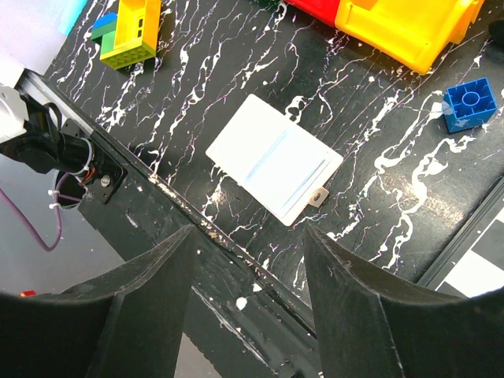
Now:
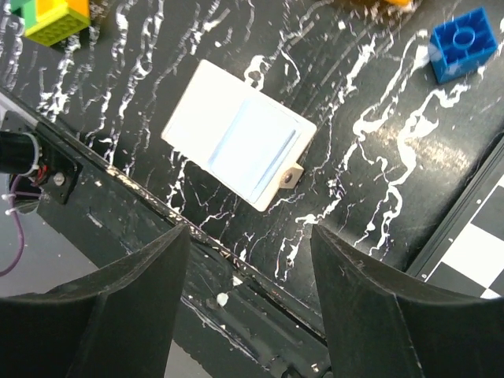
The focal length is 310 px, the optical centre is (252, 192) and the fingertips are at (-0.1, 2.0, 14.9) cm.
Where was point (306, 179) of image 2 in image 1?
[329, 202]
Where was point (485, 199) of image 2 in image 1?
[484, 230]
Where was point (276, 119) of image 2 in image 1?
[308, 148]
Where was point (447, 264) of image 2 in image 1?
[449, 284]
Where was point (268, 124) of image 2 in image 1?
[301, 152]
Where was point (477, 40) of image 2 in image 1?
[481, 101]
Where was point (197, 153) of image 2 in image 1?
[235, 168]
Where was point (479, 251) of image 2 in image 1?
[478, 275]
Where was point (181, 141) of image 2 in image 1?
[222, 158]
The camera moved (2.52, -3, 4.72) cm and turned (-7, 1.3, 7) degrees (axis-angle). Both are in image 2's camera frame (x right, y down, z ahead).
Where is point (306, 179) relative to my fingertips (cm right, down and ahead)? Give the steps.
Same point in image 1: (329, 202)
Lens distortion: small
Corrected for the turn = (329, 202) rotated by (7, -1.3, -7) degrees = (320, 155)
Parallax in y = 155 - 179 = -24 px
Pixels from centre = 155 - 192 = -37 px
Depth = (focal length * move down - pixels from centre * move ahead) / parallax = (310 * (-3) - (-37) * 4.72) / (-24) = (-930 - (-174.64)) / (-24) = -755.36 / (-24) = 31.5 cm
Right of the camera = (x - centre x) * depth / focal length = (306 - 252) * 31.5 / 310 = 5.5 cm
Down from the camera = (y - centre y) * depth / focal length = (179 - 192) * 31.5 / 310 = -1.3 cm
From the fingertips = (right, down, depth) - fingertips = (5.5, -1.3, 31.5) - (-0.1, 2.0, 14.9) = (5.6, -3.3, 16.6) cm
Between the fingers? no
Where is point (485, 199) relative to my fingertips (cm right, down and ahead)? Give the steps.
Same point in image 1: (484, 230)
Lens distortion: small
Corrected for the turn = (484, 230) rotated by (7, -1.3, -7) degrees = (473, 164)
Parallax in y = 164 - 199 = -35 px
Pixels from centre = 164 - 192 = -28 px
Depth = (focal length * move down - pixels from centre * move ahead) / parallax = (310 * (-3) - (-28) * 4.72) / (-35) = (-930 - (-132.16)) / (-35) = -797.84 / (-35) = 22.8 cm
Right of the camera ~ 17.4 cm
Down from the camera ~ 0.6 cm
From the fingertips = (right, down, depth) - fingertips = (17.4, 0.6, 22.8) - (-0.1, 2.0, 14.9) = (17.5, -1.4, 7.9) cm
Between the fingers? no
